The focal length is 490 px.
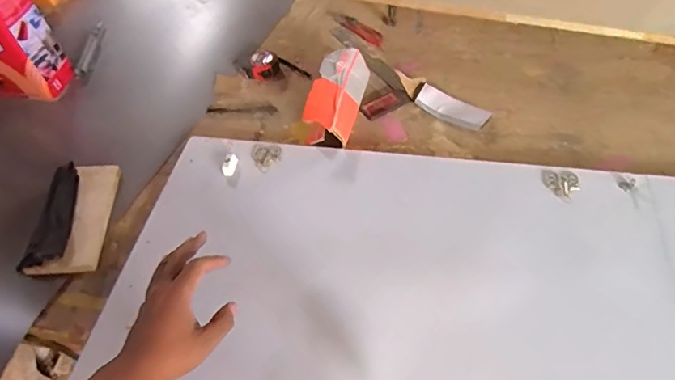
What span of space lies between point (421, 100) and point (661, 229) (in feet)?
1.511

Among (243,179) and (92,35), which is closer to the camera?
(243,179)

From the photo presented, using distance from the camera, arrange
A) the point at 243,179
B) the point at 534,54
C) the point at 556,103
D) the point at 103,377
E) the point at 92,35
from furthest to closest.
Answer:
the point at 92,35 > the point at 534,54 > the point at 556,103 > the point at 243,179 > the point at 103,377

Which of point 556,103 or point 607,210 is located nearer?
point 607,210

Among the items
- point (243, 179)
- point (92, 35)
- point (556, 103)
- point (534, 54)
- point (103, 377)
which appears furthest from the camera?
point (92, 35)

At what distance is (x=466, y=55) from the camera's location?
3.546 ft

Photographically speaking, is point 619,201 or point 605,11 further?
point 605,11

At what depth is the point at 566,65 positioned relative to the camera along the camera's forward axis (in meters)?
1.032

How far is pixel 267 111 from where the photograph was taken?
1014 millimetres

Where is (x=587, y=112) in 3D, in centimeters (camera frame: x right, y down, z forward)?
(47.6, -14.7, 94.1)

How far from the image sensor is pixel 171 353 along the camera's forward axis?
20.23 inches

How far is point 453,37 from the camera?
1119 mm

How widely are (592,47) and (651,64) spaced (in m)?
0.119

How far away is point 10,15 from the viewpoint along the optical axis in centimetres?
95.1

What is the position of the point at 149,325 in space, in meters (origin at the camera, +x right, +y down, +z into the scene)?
(-0.199, 0.144, 0.522)

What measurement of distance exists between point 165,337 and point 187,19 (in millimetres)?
1007

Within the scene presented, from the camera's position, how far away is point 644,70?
1.009 meters

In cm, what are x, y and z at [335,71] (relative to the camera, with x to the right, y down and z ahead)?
(-0.4, -22.6, 94.0)

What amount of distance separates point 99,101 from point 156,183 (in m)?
0.256

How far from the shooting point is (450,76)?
105.1 cm

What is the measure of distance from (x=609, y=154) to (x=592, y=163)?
4.1 centimetres

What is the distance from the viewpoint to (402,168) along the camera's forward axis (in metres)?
0.818

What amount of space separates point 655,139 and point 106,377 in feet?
3.086
